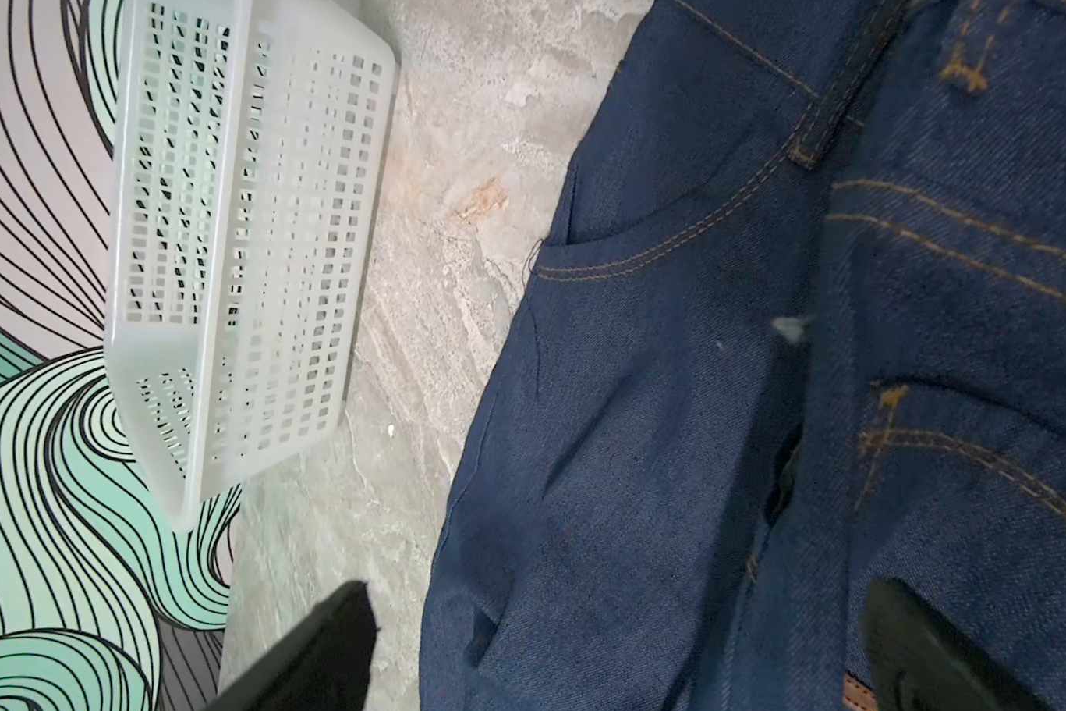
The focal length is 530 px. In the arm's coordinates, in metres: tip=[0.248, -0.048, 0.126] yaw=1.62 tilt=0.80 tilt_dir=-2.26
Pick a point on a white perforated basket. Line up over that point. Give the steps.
White perforated basket: pixel (255, 73)
Spot straight below the gripper: (812, 475)
Offset right in the picture ≈ -0.252 m
Offset up in the picture ≈ 0.173 m
Picture right, in the arm's axes = (cos(yaw), sin(yaw)) = (cos(1.62), sin(1.62)) = (-0.049, 0.999)
Picture up, in the arm's axes = (-sin(yaw), cos(yaw)) = (-0.999, -0.049)
Move = offset right · picture right + offset up · picture up = -0.252 · (-0.049, 0.999) + 0.173 · (-0.999, -0.049) = (-0.160, -0.260) m
Goal = tip + move = (0.248, -0.048) + (-0.160, -0.260) = (0.088, -0.308) m
Length of the move = √((-0.160)² + (-0.260)²) = 0.305 m
Lined up already (within 0.02 m)? 0.305 ≥ 0.02, so no
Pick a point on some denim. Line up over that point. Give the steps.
Denim: pixel (639, 415)
Spot straight below the gripper: (812, 475)
Offset right in the picture ≈ -0.074 m
Offset up in the picture ≈ 0.014 m
Picture right, in the arm's axes = (cos(yaw), sin(yaw)) = (cos(1.62), sin(1.62)) = (-0.049, 0.999)
Picture up, in the arm's axes = (-sin(yaw), cos(yaw)) = (-0.999, -0.049)
Move = offset right · picture right + offset up · picture up = -0.074 · (-0.049, 0.999) + 0.014 · (-0.999, -0.049) = (-0.010, -0.075) m
Goal = tip + move = (0.248, -0.048) + (-0.010, -0.075) = (0.238, -0.123) m
Length of the move = √((-0.010)² + (-0.075)²) = 0.076 m
Lined up already (within 0.02 m)? 0.076 ≥ 0.02, so no
